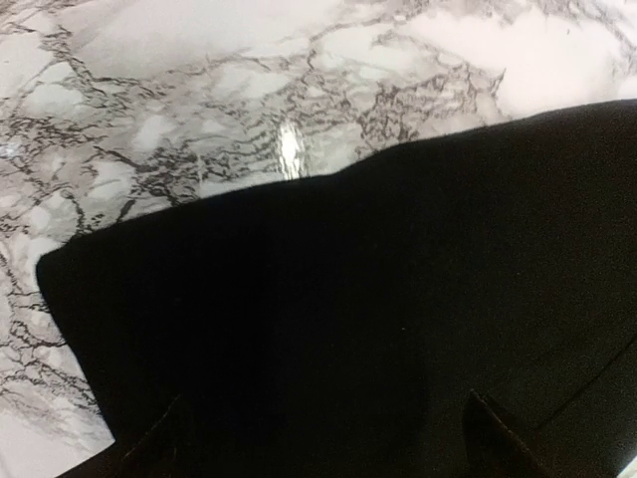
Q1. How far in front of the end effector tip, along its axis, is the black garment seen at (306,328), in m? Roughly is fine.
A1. 0.03 meters

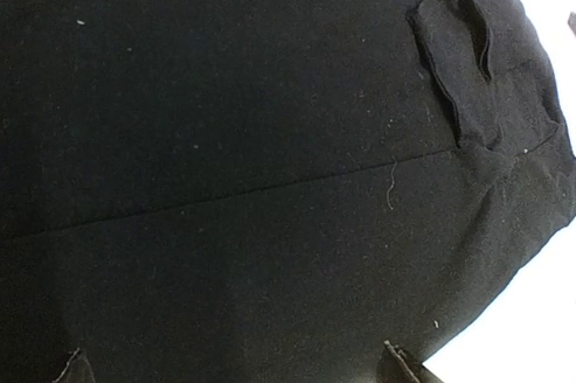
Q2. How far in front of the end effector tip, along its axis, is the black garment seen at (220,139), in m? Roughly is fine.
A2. 0.11 meters

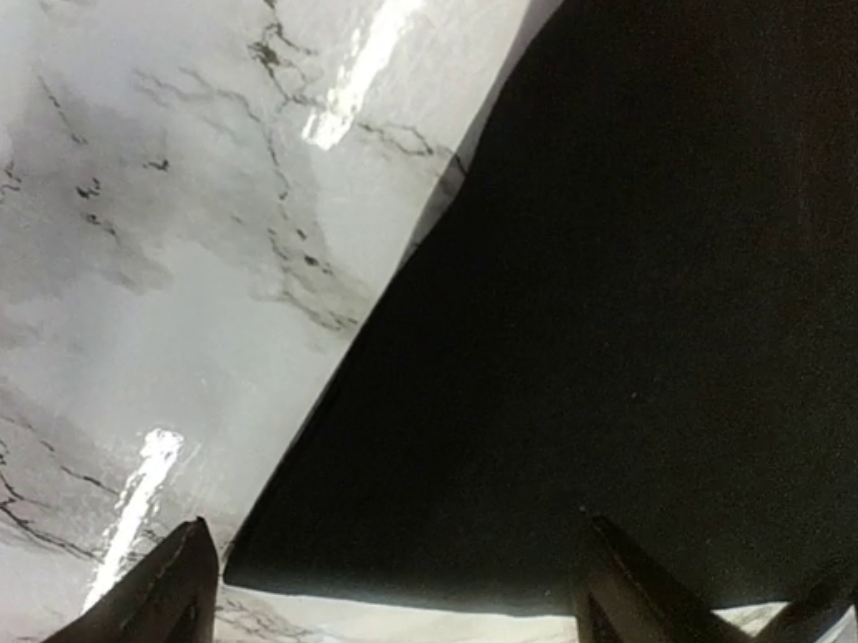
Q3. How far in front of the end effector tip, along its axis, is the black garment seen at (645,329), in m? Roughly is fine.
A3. 0.05 meters

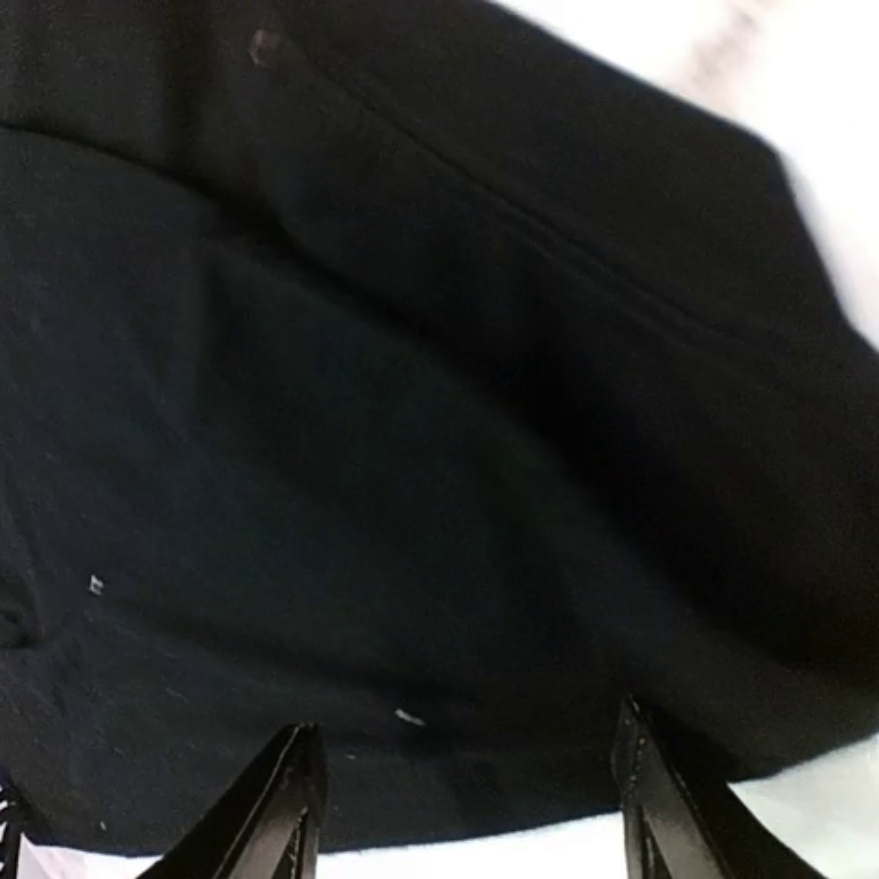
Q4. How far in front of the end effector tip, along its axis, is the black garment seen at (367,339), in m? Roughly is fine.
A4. 0.04 meters

